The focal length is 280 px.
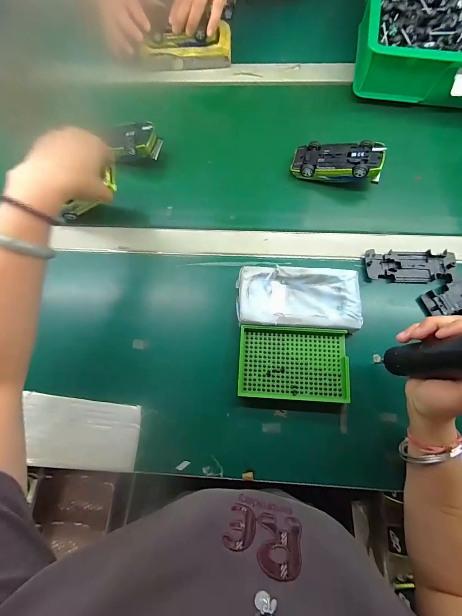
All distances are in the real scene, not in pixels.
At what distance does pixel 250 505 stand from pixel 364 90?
620 mm

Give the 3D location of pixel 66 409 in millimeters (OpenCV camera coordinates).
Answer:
(-218, 135, 372)

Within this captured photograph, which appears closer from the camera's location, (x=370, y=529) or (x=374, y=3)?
(x=374, y=3)

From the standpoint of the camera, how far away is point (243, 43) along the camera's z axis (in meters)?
0.52

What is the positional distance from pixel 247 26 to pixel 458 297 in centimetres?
61.0

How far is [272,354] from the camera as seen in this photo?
37.1 cm

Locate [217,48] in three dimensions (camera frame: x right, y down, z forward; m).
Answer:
(-0.024, -0.463, 0.501)

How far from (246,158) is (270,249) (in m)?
0.18

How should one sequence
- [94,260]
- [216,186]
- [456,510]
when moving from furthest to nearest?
[216,186]
[94,260]
[456,510]

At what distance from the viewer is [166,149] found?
0.47 meters

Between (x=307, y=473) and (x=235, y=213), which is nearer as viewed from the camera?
(x=307, y=473)

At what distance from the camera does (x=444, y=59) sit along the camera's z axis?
0.42m

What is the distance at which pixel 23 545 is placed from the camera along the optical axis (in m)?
0.20

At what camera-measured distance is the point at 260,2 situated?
1.823 ft

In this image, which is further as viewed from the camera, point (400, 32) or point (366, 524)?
point (366, 524)

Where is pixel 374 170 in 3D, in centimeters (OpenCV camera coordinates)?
(21.0, -20.1, 40.9)

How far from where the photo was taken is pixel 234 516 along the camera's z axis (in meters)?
0.25

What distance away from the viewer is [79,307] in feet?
1.41

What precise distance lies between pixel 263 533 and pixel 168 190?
1.574 ft

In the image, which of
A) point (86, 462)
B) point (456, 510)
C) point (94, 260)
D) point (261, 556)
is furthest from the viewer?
point (94, 260)

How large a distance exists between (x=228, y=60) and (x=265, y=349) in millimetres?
523

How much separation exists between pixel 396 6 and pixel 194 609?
782 mm

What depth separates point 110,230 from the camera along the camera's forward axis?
0.44 metres
